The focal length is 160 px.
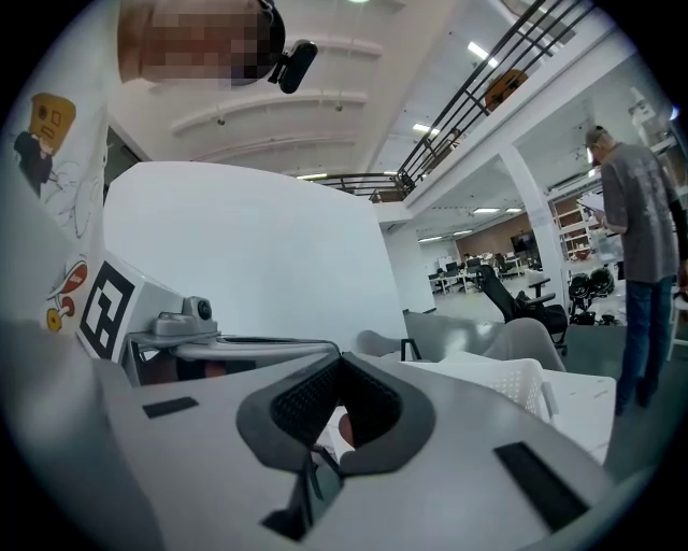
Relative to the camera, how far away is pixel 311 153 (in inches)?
202.06

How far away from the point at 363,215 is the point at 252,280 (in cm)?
124.1

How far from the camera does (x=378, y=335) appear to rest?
1.404 m

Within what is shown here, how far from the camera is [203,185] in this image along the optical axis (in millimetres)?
1189

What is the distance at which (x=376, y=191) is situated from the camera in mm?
4012

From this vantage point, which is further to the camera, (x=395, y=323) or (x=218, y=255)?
(x=395, y=323)

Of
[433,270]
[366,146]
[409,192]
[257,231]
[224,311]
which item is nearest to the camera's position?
[224,311]

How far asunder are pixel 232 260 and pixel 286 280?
0.470 meters

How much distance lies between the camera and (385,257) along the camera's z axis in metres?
1.649

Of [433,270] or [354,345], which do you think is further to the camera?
[433,270]

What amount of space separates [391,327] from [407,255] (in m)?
3.759

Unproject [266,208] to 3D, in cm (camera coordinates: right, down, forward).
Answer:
(-71.0, -58.1, 134.9)

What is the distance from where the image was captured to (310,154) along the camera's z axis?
516.6 centimetres

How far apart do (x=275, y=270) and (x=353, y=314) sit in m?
0.759

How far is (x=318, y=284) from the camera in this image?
1.368 meters

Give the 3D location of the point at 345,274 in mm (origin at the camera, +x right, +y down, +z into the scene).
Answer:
(14, 26, 1463)

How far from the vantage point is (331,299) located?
4.519 feet
